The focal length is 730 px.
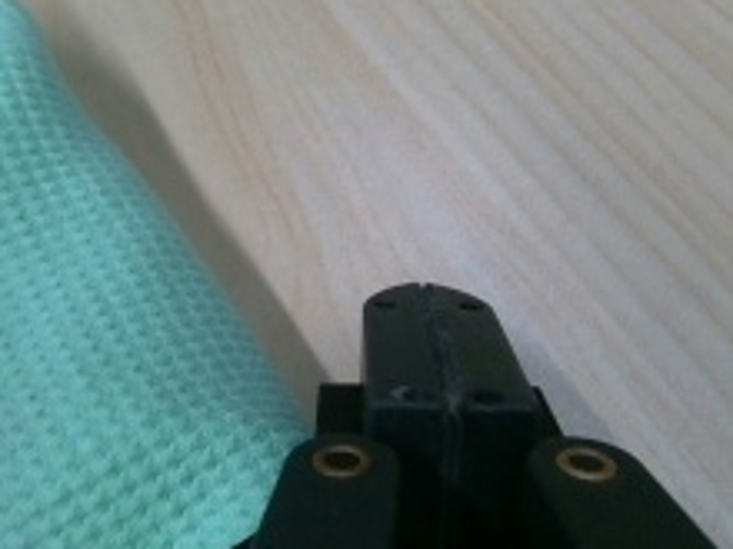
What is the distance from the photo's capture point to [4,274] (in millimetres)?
99

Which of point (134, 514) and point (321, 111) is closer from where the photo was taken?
point (134, 514)

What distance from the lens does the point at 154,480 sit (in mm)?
84

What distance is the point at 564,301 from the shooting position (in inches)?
4.73

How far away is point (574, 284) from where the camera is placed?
121 millimetres

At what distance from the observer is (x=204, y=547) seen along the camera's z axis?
8.2 centimetres

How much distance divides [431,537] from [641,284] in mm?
65

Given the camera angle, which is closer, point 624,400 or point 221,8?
point 624,400

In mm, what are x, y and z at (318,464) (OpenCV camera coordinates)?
(-5, 18, 69)

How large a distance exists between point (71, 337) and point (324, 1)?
3.71 inches

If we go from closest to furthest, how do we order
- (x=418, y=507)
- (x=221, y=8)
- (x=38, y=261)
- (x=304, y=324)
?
1. (x=418, y=507)
2. (x=38, y=261)
3. (x=304, y=324)
4. (x=221, y=8)

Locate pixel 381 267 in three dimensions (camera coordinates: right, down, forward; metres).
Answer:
(0.003, -0.001, 0.125)

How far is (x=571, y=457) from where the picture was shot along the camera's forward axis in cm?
7.0

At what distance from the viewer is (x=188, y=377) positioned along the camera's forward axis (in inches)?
3.49

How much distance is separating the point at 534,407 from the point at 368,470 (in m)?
0.02

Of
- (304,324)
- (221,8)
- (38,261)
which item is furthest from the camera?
(221,8)

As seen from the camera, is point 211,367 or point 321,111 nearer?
point 211,367

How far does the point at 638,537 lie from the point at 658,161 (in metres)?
0.09

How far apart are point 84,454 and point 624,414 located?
78 mm

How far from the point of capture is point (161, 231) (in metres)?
0.10

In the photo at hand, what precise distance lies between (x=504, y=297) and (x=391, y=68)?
2.09 inches

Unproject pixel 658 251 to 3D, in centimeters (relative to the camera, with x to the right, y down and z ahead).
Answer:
(4.9, -0.4, 12.3)

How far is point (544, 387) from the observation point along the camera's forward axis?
0.11m
